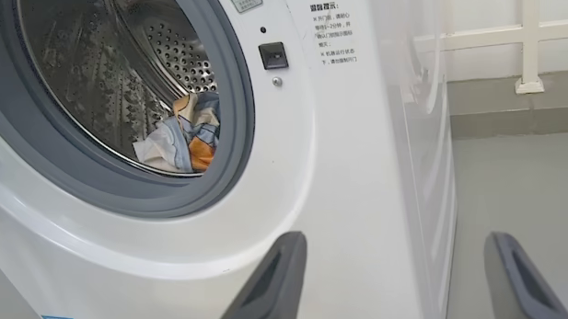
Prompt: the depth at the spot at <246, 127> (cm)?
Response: About 42.7 centimeters from the camera.

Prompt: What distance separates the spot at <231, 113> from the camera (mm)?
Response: Close to 419 millimeters.

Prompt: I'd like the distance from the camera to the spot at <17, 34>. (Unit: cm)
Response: It's roughly 54.7 centimeters from the lens.

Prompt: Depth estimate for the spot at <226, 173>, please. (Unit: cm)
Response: I'd say 46.4 centimeters.

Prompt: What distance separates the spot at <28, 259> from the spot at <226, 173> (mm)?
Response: 335 millimeters or so.

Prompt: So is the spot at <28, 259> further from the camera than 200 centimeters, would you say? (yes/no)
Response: no

